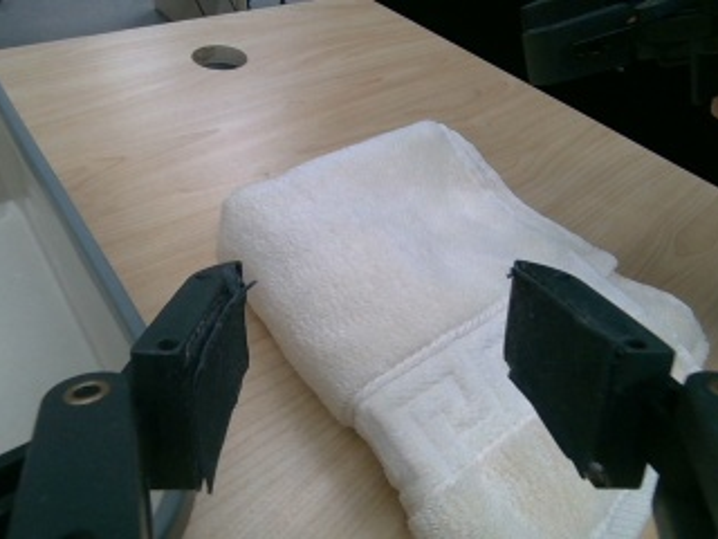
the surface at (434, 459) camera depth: 17.2 cm
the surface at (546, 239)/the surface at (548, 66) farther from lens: the surface at (546, 239)
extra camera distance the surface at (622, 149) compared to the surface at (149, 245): 16.6 cm
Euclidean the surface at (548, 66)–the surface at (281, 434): 19.6 cm
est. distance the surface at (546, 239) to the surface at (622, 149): 23.3 cm
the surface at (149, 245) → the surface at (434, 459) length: 18.8 cm
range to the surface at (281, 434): 20.7 cm
